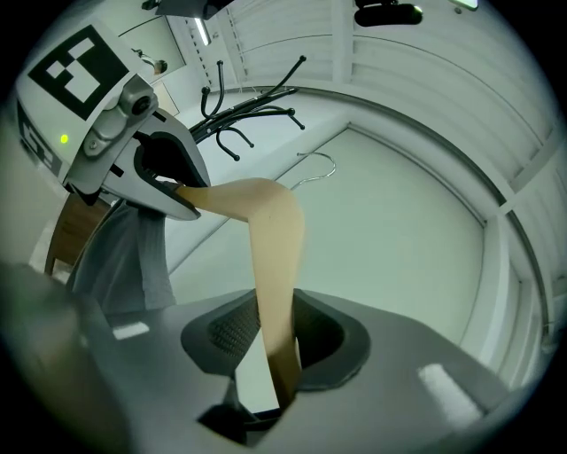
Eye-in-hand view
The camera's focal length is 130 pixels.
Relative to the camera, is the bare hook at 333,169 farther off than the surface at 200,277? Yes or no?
Yes.
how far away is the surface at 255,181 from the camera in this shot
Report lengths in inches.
4.8 in.
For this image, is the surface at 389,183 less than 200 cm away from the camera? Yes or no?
Yes.
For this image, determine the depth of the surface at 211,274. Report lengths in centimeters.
59.6 cm.
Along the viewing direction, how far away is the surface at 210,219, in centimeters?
66.8 cm.
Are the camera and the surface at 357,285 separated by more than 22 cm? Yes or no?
Yes.
